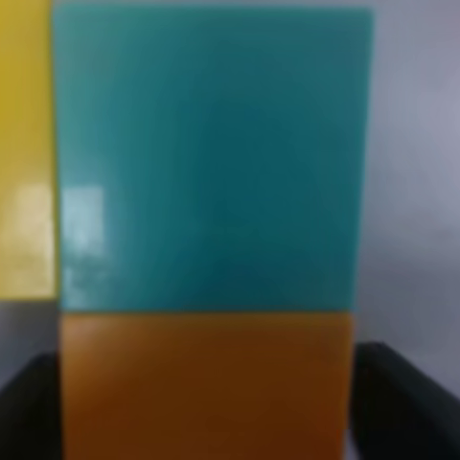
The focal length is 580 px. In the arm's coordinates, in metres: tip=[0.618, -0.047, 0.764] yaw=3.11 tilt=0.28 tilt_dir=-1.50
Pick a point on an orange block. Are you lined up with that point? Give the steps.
Orange block: at (207, 383)
Going straight down, the gripper lands at: (197, 376)
Offset right in the picture ≈ 0.001 m
Offset up in the picture ≈ 0.008 m
Picture right, in the arm's axes = (cos(yaw), sin(yaw)) = (cos(3.11), sin(3.11)) = (-1.000, 0.032)
Picture up, in the arm's axes = (-sin(yaw), cos(yaw)) = (-0.032, -1.000)
Move = offset right × picture right + offset up × picture up = 0.001 × (-1.000, 0.032) + 0.008 × (-0.032, -1.000) = (-0.001, -0.008) m
Goal = tip + move = (0.618, -0.047) + (-0.001, -0.008) = (0.617, -0.055) m
Distance to move = √((-0.001)² + (-0.008)²) = 0.008 m
Lined up (within 0.02 m)? 0.008 < 0.02, so yes
